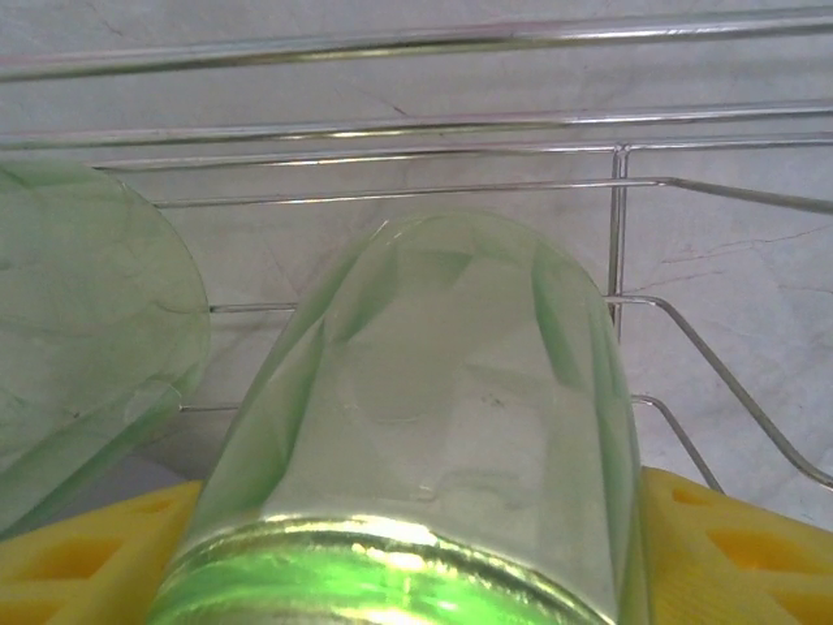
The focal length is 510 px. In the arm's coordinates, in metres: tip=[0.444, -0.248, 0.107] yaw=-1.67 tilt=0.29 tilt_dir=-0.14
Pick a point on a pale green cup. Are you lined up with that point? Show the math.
Pale green cup: at (430, 391)
Going straight down, the gripper lands at: (408, 379)
Offset right in the picture ≈ 0.002 m
Offset up in the picture ≈ 0.027 m (as if seen from straight overhead; perspective puts the point's pixel below the landing spot)
Picture right, in the arm's axes = (cos(yaw), sin(yaw)) = (cos(-1.67), sin(-1.67)) = (-0.099, -0.995)
Picture up, in the arm's axes = (-sin(yaw), cos(yaw)) = (0.995, -0.099)
Move = offset right * picture right + offset up * picture up = 0.002 * (-0.099, -0.995) + 0.027 * (0.995, -0.099) = (0.027, -0.005) m
Goal = tip + move = (0.444, -0.248) + (0.027, -0.005) = (0.471, -0.253) m
Distance to move = sqrt(0.027^2 + (-0.005)^2) = 0.027 m
Lined up (within 0.02 m)? 0.027 >= 0.02, so no
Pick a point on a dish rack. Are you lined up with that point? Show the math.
Dish rack: at (618, 222)
Going straight down, the gripper lands at: (408, 379)
Offset right in the picture ≈ 0.067 m
Offset up in the picture ≈ 0.053 m
Picture right, in the arm's axes = (cos(yaw), sin(yaw)) = (cos(-1.67), sin(-1.67)) = (-0.099, -0.995)
Picture up, in the arm's axes = (-sin(yaw), cos(yaw)) = (0.995, -0.099)
Move = offset right * picture right + offset up * picture up = 0.067 * (-0.099, -0.995) + 0.053 * (0.995, -0.099) = (0.046, -0.072) m
Goal = tip + move = (0.444, -0.248) + (0.046, -0.072) = (0.490, -0.320) m
Distance to move = sqrt(0.046^2 + (-0.072)^2) = 0.085 m
Lined up (within 0.02 m)? 0.085 >= 0.02, so no
